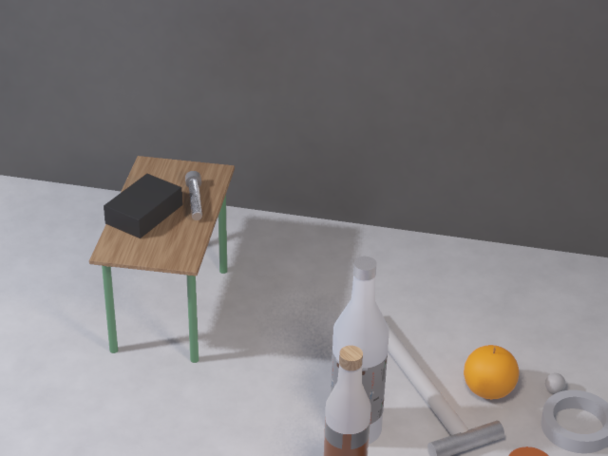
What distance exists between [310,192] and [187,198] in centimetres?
32.6

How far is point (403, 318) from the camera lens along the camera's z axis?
2.08 meters

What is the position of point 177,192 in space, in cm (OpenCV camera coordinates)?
(-19.0, -5.3, 195.7)

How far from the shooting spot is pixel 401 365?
1972mm

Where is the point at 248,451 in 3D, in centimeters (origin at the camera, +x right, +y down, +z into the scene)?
(-7.8, 31.6, 184.3)

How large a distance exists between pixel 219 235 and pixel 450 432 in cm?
51.4

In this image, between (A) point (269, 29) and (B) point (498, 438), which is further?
(A) point (269, 29)

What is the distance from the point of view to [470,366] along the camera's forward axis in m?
1.91

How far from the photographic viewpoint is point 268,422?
1.89 m

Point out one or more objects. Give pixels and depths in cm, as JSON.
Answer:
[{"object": "ball", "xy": [555, 383], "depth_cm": 193.1}, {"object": "bottle", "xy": [348, 408], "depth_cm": 169.6}]

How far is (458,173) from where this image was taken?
2.18 metres

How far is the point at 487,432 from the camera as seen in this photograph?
6.066ft

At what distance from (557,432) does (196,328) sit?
54.8cm

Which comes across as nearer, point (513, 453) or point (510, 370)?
point (513, 453)

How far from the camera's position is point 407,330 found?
206.0cm

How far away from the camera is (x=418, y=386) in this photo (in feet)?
6.34

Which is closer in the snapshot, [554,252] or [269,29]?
[269,29]

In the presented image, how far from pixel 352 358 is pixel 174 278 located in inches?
22.39
